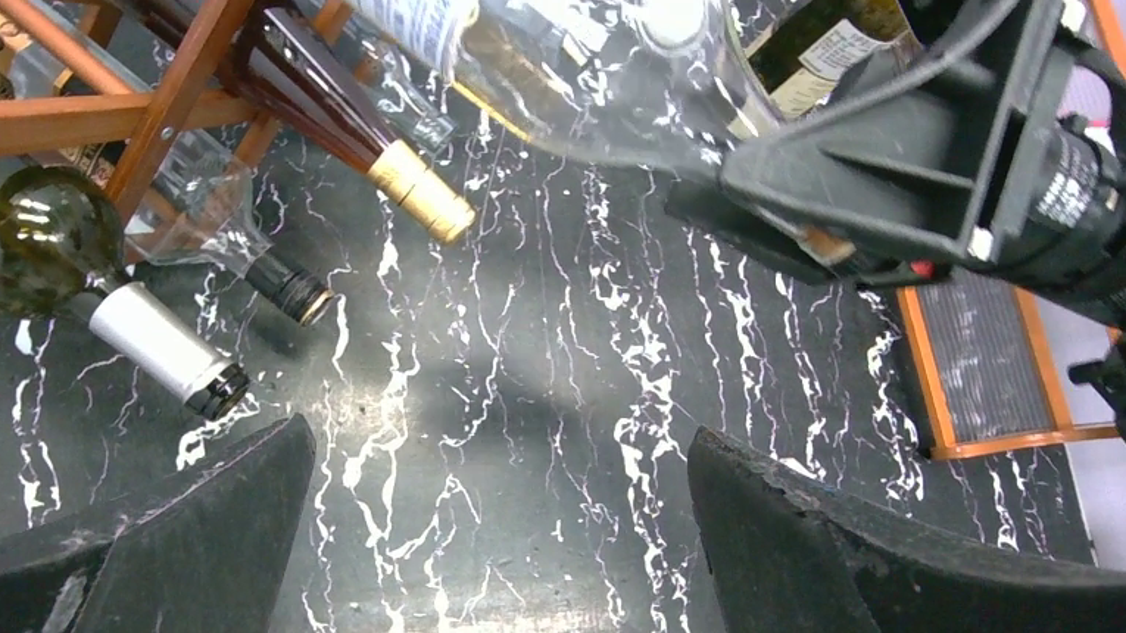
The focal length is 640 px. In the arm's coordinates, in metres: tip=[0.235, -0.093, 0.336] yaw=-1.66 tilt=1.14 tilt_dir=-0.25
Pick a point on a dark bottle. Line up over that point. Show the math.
Dark bottle: at (33, 249)
Where the gripper would land: (351, 480)
Gap right in the picture ≈ -0.154 m
Gap up in the picture ≈ 0.087 m
Picture right, in the arm's axes = (cos(yaw), sin(yaw)) = (cos(-1.66), sin(-1.66)) = (-0.089, -0.996)
Picture up, in the arm's axes = (-sin(yaw), cos(yaw)) = (0.996, -0.089)
Move = gap right · picture right + gap up · picture up = -0.154 · (-0.089, -0.996) + 0.087 · (0.996, -0.089) = (0.100, 0.146) m
Goal = tip + move = (0.235, -0.093) + (0.100, 0.146) = (0.335, 0.053) m
Distance to move = √(0.100² + 0.146²) = 0.177 m
Lined up already (within 0.02 m)? 0.177 ≥ 0.02, so no
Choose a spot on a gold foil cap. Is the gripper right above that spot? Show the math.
Gold foil cap: at (401, 174)
Where the gripper would land: (351, 480)
Gap right in the picture ≈ 0.003 m
Gap up in the picture ≈ 0.162 m
Picture right, in the arm's axes = (cos(yaw), sin(yaw)) = (cos(-1.66), sin(-1.66)) = (-0.089, -0.996)
Picture up, in the arm's axes = (-sin(yaw), cos(yaw)) = (0.996, -0.089)
Move = gap right · picture right + gap up · picture up = 0.003 · (-0.089, -0.996) + 0.162 · (0.996, -0.089) = (0.161, -0.017) m
Goal = tip + move = (0.235, -0.093) + (0.161, -0.017) = (0.396, -0.110) m
Distance to move = √(0.161² + (-0.017)²) = 0.162 m
Lined up (within 0.02 m)? 0.162 ≥ 0.02, so no
